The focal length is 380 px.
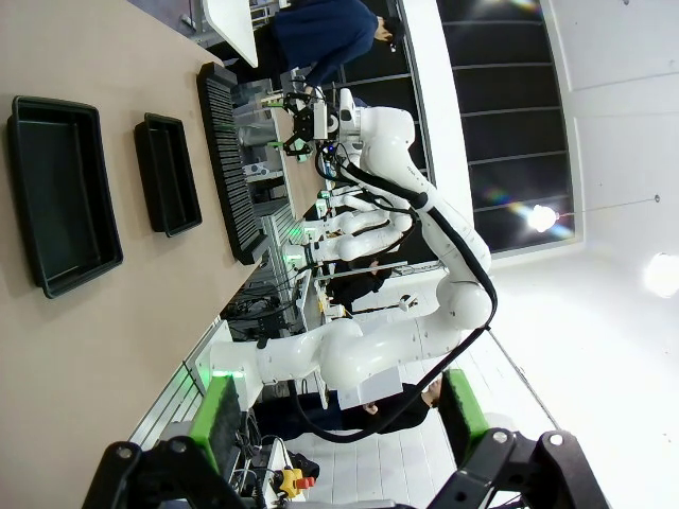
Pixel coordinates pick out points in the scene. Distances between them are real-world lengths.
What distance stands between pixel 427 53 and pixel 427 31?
0.35 m

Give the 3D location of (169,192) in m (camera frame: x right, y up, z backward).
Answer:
(-0.284, 0.112, -0.589)

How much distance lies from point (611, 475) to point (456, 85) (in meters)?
5.01

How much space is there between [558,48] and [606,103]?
124.9cm

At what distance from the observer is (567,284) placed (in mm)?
4461

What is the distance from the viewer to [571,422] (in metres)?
2.63

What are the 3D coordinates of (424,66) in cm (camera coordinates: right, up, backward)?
(119.7, 272.9, -484.3)

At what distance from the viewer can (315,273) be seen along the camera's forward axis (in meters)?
2.50

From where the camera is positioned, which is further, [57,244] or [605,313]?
[605,313]

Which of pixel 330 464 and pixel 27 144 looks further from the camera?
pixel 330 464

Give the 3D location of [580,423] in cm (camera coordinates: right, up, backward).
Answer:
(203.2, -138.1, -257.5)

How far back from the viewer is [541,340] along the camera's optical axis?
12.254 ft

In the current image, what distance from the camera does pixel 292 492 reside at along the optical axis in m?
1.04

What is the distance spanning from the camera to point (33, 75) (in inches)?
10.76

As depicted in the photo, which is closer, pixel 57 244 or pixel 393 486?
pixel 57 244

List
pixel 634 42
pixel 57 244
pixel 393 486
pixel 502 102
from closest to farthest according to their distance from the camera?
1. pixel 57 244
2. pixel 393 486
3. pixel 634 42
4. pixel 502 102

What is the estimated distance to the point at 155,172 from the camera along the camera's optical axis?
50.2cm

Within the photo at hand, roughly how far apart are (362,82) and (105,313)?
212.26 inches

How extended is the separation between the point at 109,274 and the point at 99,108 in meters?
0.22

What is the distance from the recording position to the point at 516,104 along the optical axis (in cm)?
486.5

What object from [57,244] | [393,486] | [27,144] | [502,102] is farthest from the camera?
[502,102]

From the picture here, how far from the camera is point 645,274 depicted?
12.123 ft

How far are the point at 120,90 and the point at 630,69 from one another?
4983 mm
